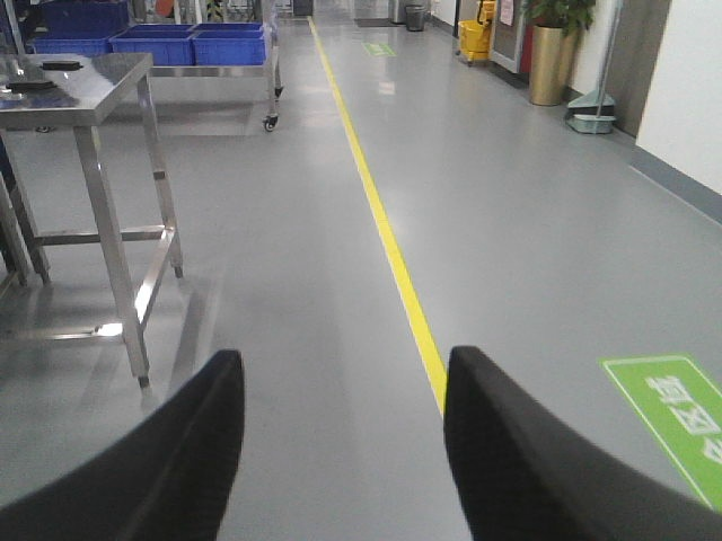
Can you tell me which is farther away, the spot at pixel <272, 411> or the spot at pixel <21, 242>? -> The spot at pixel <21, 242>.
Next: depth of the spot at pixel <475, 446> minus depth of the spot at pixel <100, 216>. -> -118 centimeters.
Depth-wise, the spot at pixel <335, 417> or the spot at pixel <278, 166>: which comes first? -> The spot at pixel <335, 417>.
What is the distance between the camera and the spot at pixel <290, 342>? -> 172 centimeters.
